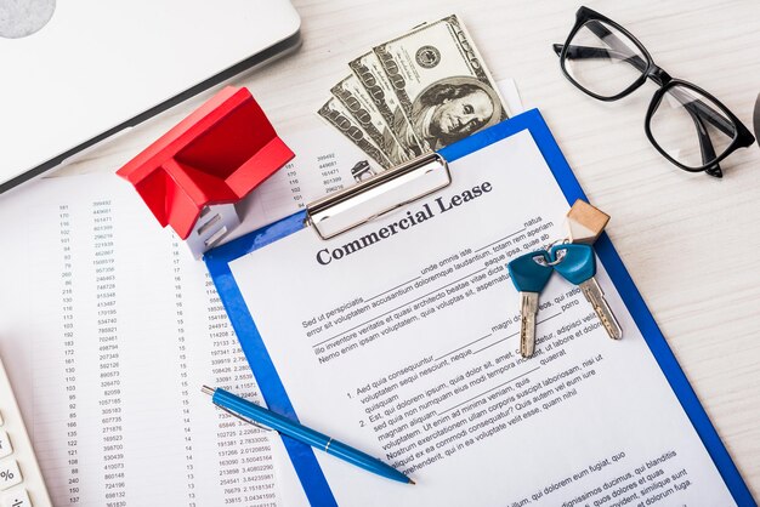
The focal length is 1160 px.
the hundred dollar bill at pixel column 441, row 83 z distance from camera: 77.3 centimetres
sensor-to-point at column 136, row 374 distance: 74.1 centimetres
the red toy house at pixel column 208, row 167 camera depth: 71.7 centimetres
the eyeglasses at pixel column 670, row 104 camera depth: 77.5 centimetres
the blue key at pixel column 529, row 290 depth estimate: 73.9 centimetres
